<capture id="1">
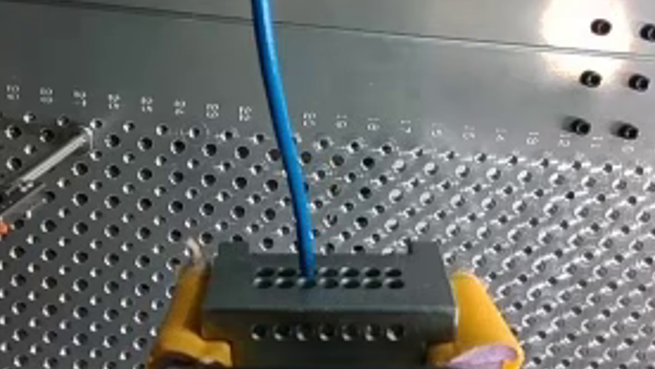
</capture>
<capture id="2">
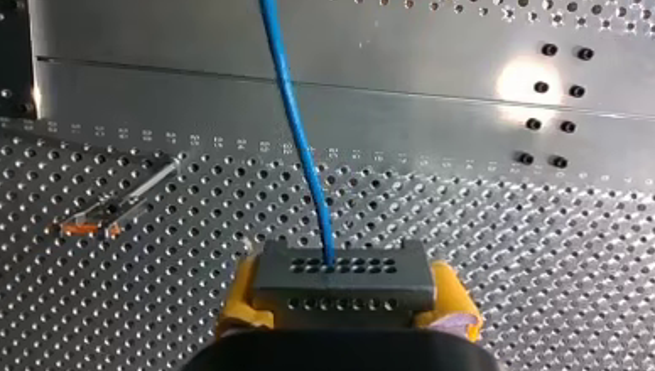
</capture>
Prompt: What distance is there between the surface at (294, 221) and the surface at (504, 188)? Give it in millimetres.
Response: 189

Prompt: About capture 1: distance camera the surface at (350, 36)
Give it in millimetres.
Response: 426

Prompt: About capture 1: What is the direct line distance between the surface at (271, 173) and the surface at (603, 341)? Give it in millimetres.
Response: 255

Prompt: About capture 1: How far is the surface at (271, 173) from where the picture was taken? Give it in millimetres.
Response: 450

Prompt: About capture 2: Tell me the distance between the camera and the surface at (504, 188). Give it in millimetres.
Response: 449

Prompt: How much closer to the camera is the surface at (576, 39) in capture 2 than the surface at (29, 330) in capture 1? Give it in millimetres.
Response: 64

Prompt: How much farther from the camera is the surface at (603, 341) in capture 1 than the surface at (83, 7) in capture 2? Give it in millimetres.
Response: 79

